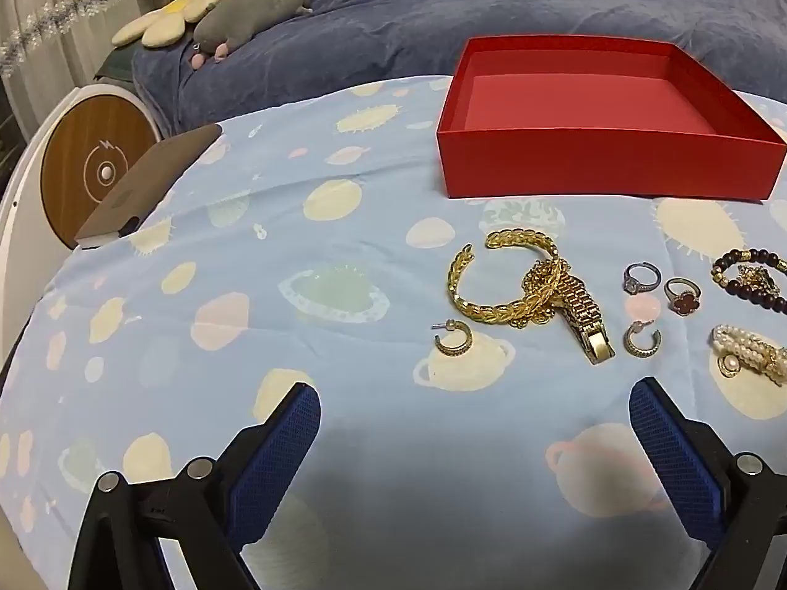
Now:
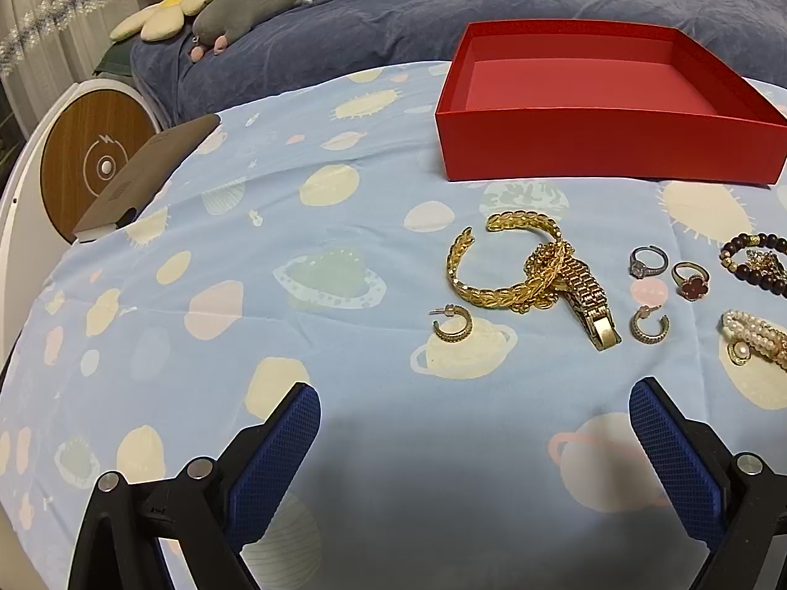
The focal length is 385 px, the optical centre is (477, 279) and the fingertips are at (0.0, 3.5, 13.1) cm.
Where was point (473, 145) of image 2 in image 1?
[473, 164]
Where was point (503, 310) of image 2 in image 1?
[501, 325]
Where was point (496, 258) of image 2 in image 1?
[495, 275]
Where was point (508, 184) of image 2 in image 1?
[507, 201]
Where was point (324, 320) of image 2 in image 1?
[330, 333]
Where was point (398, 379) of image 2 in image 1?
[401, 391]
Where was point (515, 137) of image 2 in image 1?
[513, 158]
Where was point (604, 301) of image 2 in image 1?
[599, 317]
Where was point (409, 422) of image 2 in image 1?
[412, 431]
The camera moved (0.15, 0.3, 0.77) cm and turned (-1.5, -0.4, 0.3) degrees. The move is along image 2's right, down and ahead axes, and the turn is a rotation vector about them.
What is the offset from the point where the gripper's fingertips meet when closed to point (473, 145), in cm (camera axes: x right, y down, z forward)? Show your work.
Same point in image 1: (473, 164)
Lens distortion: small
Corrected for the turn = (473, 164) rotated by (1.5, 0.4, -0.3) degrees = (475, 153)
Disparity in y = 153 − 145 = 8 px, too small to triangulate
Depth ≈ 21.8 cm
Right of the camera ≈ -0.2 cm
Down from the camera ≈ -7.9 cm
From the fingertips = (right, down, depth) − fingertips = (-0.2, -7.9, 21.8) − (0.0, 3.5, 13.1) = (-0.2, -11.4, 8.7) cm
If I closed now, would that point be between the fingertips? no
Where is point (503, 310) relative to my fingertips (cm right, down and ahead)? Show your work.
Same point in image 1: (501, 325)
Lens distortion: small
Corrected for the turn = (501, 325) rotated by (1.5, 0.4, -0.3) degrees = (504, 315)
Disparity in y = 315 − 310 = 5 px, too small to triangulate
Depth ≈ 17.6 cm
Right of the camera = (x − centre x) × depth / focal length = (503 − 477) × 17.6 / 385 = 1.2 cm
Down from the camera = (y − centre y) × depth / focal length = (310 − 279) × 17.6 / 385 = 1.4 cm
From the fingertips = (right, down, depth) − fingertips = (1.2, 1.4, 17.6) − (0.0, 3.5, 13.1) = (1.2, -2.1, 4.5) cm
If I closed now, would that point be between the fingertips? no
